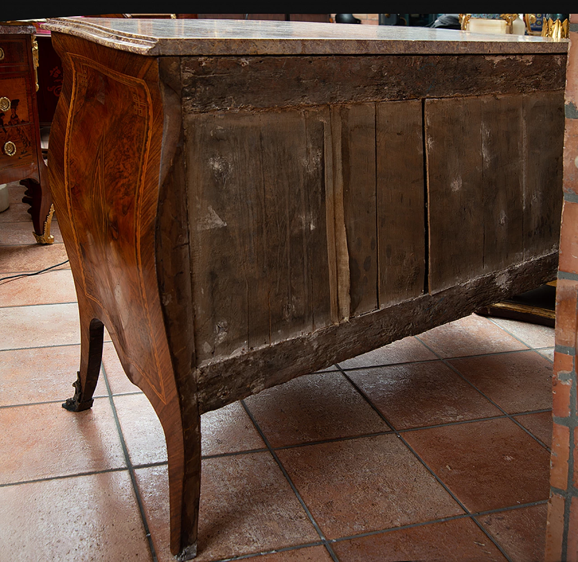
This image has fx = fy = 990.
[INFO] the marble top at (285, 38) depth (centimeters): 182
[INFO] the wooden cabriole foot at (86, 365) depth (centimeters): 240
